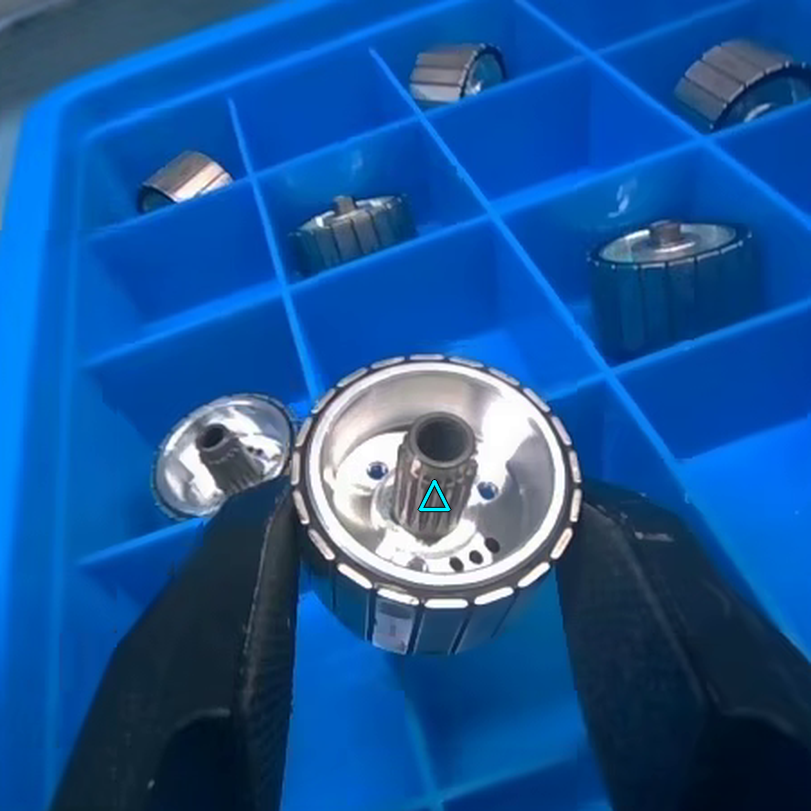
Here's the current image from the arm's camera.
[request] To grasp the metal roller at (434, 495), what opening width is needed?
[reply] 3.9 centimetres
